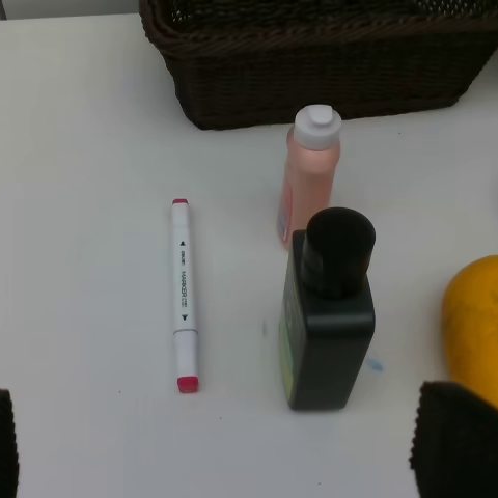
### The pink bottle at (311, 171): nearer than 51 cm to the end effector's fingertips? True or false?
True.

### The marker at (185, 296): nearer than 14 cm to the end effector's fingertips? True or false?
False.

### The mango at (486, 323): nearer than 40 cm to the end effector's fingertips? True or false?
True.

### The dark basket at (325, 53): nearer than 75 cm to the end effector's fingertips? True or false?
True.

